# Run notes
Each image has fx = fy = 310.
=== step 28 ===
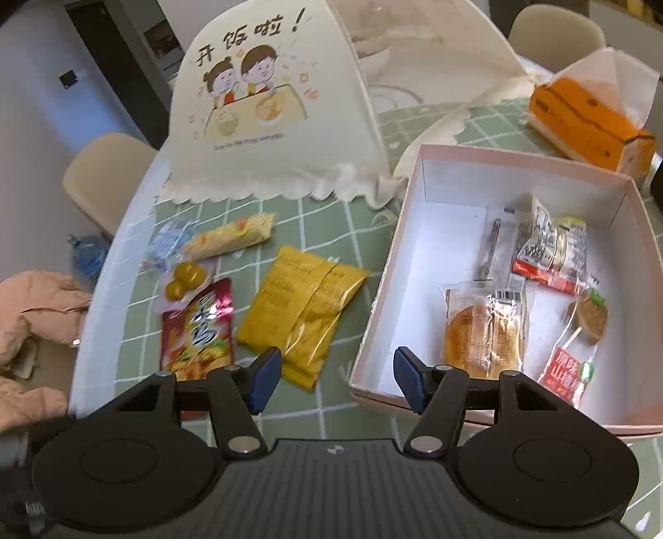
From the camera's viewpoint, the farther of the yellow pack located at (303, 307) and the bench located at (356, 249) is the bench.
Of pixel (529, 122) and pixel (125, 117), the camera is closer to pixel (529, 122).
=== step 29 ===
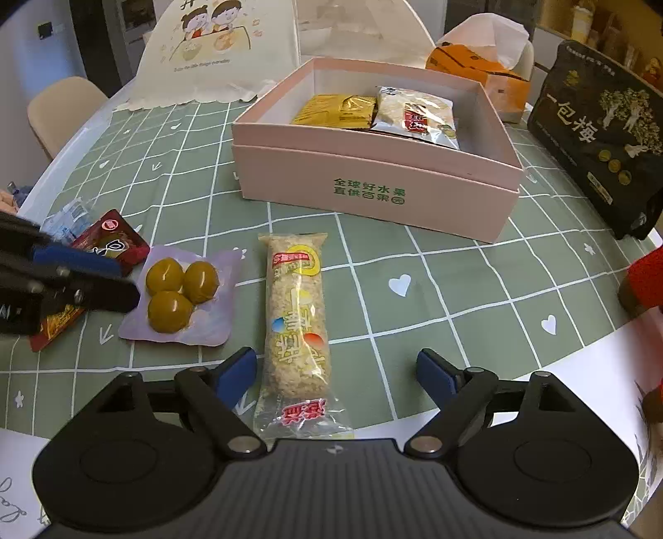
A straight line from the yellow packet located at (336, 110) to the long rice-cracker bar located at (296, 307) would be 21cm long.
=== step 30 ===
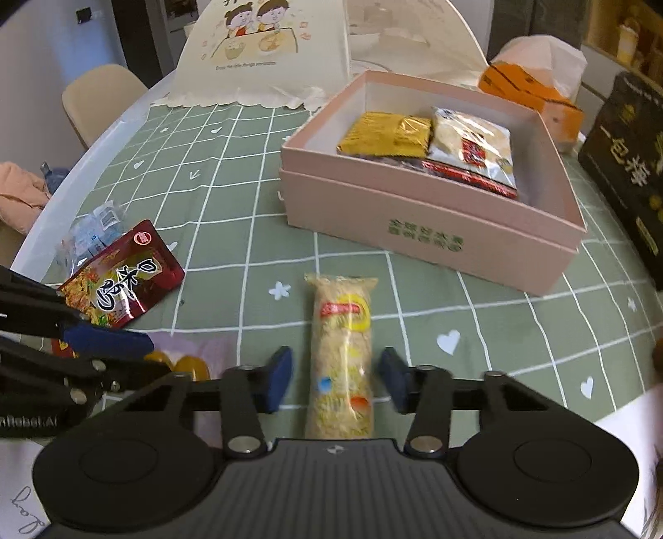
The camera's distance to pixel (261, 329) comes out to 18cm.
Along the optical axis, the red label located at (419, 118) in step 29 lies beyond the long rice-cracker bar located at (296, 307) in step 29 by 10cm.
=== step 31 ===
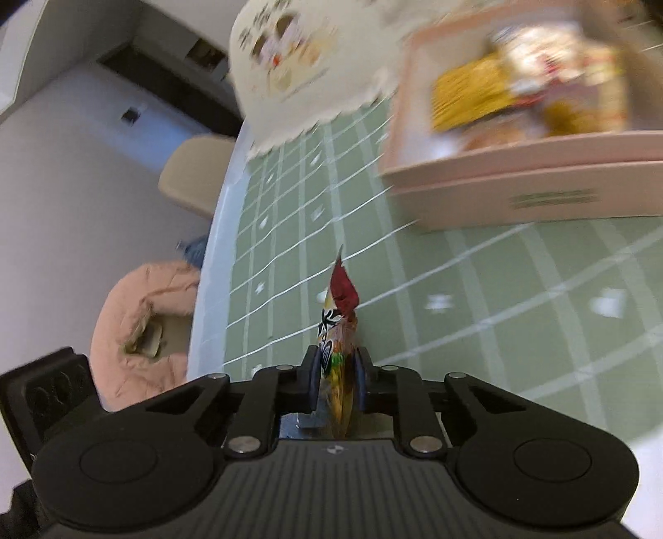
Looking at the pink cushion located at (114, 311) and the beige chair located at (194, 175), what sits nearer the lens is the pink cushion.
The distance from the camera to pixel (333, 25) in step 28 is 25cm.
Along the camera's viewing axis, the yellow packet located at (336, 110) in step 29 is 26cm out.
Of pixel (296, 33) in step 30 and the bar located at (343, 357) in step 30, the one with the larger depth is pixel (296, 33) in step 30.
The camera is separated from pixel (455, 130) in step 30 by 25cm.
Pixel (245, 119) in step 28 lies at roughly 34cm from the camera.
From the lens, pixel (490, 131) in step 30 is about 25cm away.
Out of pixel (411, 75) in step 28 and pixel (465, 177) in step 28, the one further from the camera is pixel (411, 75) in step 28.
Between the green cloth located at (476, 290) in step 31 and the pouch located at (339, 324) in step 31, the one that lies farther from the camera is the green cloth.
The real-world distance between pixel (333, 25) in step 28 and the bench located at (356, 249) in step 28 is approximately 25cm.
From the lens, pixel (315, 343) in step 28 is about 22cm away.
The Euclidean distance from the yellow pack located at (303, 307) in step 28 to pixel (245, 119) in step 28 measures 26cm.
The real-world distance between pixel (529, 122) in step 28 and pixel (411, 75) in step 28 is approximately 26cm.
